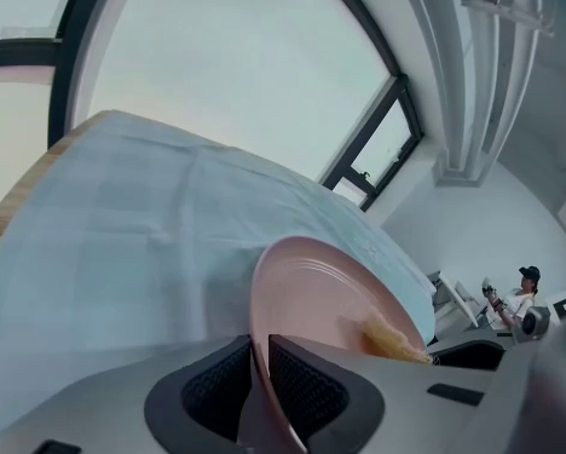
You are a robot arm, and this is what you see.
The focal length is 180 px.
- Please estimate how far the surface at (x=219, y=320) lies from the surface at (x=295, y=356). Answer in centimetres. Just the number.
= 6.3
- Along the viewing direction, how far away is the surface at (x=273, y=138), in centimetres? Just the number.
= 102.2
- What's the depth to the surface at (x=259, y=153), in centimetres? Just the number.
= 104.1
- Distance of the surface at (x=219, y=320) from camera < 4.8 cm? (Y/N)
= N
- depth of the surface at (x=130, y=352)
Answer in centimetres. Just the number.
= 6.3
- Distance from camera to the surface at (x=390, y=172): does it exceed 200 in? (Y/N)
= N
